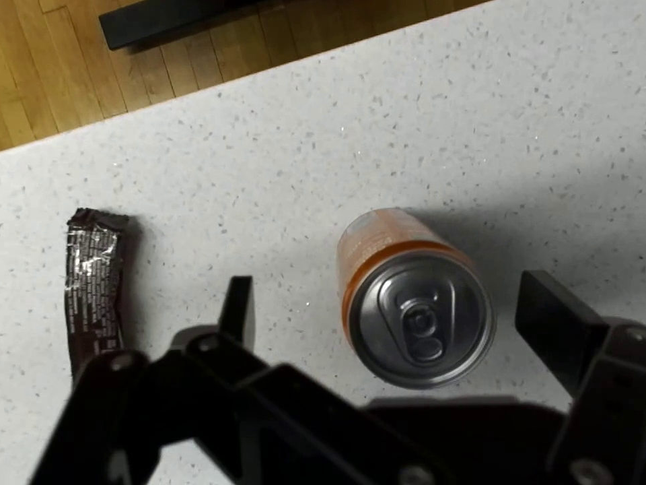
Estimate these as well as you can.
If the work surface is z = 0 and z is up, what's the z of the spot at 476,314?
Approximately 0.111 m.
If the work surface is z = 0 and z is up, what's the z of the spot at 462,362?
Approximately 0.110 m.
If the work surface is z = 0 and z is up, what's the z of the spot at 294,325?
Approximately 0.000 m.
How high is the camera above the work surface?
Approximately 0.278 m.
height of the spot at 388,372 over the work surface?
Approximately 0.109 m.
